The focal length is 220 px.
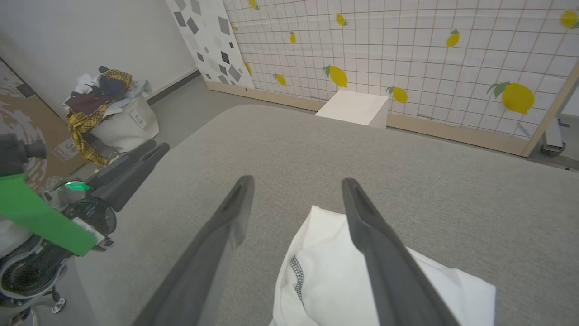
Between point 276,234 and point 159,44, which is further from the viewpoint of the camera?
point 159,44

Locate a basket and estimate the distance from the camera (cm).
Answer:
(130, 124), 139.4 cm

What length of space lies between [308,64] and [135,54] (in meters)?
1.50

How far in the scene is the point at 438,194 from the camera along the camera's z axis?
290 mm

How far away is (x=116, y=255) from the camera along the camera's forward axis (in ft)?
1.17

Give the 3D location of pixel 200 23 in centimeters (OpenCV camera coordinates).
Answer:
(-51.4, -80.0, 126.1)

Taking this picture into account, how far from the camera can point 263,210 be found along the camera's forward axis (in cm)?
33.4

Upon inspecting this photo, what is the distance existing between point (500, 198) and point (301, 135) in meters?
0.32

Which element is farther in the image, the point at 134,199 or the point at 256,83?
the point at 256,83

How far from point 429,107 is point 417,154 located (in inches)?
22.49

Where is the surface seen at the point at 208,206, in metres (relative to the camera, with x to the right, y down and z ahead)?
(-0.136, 0.073, 0.372)

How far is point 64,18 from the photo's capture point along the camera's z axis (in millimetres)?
1319

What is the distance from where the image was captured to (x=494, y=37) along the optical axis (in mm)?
569

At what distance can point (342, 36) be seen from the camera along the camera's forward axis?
2.705 ft

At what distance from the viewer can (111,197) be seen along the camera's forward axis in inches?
8.29

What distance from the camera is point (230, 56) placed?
51.02 inches

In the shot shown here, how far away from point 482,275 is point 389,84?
0.77 m

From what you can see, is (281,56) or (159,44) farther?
(159,44)
